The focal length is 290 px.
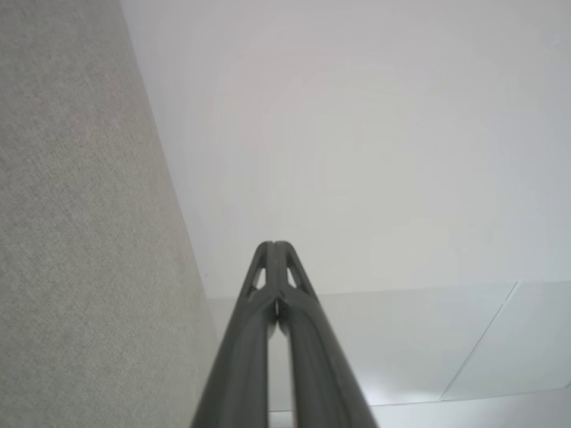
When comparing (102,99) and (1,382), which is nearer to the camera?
(1,382)

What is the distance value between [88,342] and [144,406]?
119 mm

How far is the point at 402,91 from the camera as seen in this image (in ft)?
1.460

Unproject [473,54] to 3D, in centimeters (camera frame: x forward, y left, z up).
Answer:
(41.5, -27.1, 23.1)

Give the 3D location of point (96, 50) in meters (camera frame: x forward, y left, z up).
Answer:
(0.219, 0.151, 0.131)

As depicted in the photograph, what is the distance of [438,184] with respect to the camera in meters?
0.527

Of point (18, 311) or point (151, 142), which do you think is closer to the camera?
point (18, 311)

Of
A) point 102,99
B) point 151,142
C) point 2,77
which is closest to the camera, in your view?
point 2,77

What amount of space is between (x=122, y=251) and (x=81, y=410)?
4.60 inches

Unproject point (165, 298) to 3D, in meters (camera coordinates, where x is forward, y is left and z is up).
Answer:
(0.335, 0.140, -0.097)

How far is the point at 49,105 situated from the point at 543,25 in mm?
596

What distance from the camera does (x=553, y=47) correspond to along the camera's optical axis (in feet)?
1.342

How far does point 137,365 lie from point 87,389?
6.6cm

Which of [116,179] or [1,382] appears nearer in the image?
[1,382]

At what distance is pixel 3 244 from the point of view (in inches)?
5.56

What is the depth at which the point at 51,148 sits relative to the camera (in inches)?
6.80

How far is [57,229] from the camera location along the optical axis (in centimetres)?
17.7

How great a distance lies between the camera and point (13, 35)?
145mm

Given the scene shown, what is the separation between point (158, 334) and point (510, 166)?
60.3cm

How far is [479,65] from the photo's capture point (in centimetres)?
42.1

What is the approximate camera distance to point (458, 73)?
428 mm

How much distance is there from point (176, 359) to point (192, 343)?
68 mm

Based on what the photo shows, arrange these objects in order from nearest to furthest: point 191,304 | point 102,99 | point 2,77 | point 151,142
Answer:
1. point 2,77
2. point 102,99
3. point 151,142
4. point 191,304
